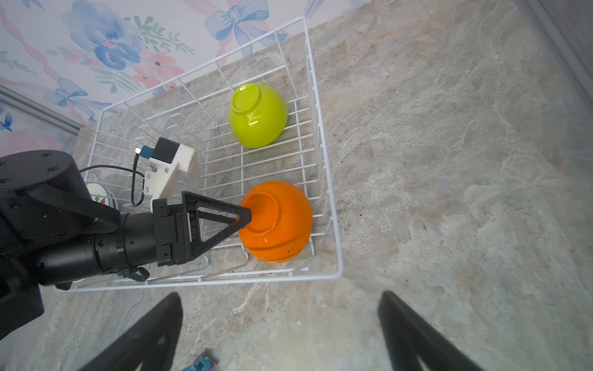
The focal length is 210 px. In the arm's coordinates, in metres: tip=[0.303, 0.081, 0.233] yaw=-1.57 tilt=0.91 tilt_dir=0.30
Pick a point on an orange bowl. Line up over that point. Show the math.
Orange bowl: at (275, 237)
Going straight down, the gripper lands at: (336, 284)
Offset right in the image ~ -0.058 m
Offset up in the image ~ 0.051 m
Image right, in the arm's axes = (cos(yaw), sin(yaw)) = (cos(-1.57), sin(-1.57)) = (0.001, -1.000)
Image up, in the arm's axes = (-sin(yaw), cos(yaw)) = (1.000, 0.001)
Move = offset right * image right + offset up * image up = -0.058 * (0.001, -1.000) + 0.051 * (1.000, 0.001) = (0.051, 0.058) m
New position = tip + move = (0.303, 0.081) + (0.051, 0.058) = (0.354, 0.139) m
Length of the move = sqrt(0.051**2 + 0.058**2) = 0.077 m
Lined up before moving (within 0.02 m)? 0.077 >= 0.02, so no
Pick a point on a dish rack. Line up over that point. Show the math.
Dish rack: at (229, 168)
Going straight down, the gripper lands at: (336, 284)
Offset right in the image ~ -0.187 m
Offset up in the image ~ 0.199 m
Image right, in the arm's axes = (cos(yaw), sin(yaw)) = (cos(-1.57), sin(-1.57)) = (0.001, -1.000)
Image up, in the arm's axes = (-sin(yaw), cos(yaw)) = (1.000, 0.001)
Move = offset right * image right + offset up * image up = -0.187 * (0.001, -1.000) + 0.199 * (1.000, 0.001) = (0.199, 0.187) m
New position = tip + move = (0.303, 0.081) + (0.199, 0.187) = (0.502, 0.268) m
Length of the move = sqrt(0.199**2 + 0.187**2) = 0.273 m
Lined up before moving (within 0.02 m)? 0.273 >= 0.02, so no
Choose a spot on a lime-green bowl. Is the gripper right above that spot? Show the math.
Lime-green bowl: at (258, 111)
Going straight down, the gripper lands at: (336, 284)
Offset right in the image ~ -0.087 m
Offset up in the image ~ 0.239 m
Image right, in the arm's axes = (cos(yaw), sin(yaw)) = (cos(-1.57), sin(-1.57)) = (0.001, -1.000)
Image up, in the arm's axes = (-sin(yaw), cos(yaw)) = (1.000, 0.001)
Move = offset right * image right + offset up * image up = -0.087 * (0.001, -1.000) + 0.239 * (1.000, 0.001) = (0.239, 0.087) m
New position = tip + move = (0.303, 0.081) + (0.239, 0.087) = (0.542, 0.168) m
Length of the move = sqrt(0.239**2 + 0.087**2) = 0.254 m
Lined up (within 0.02 m)? 0.254 >= 0.02, so no
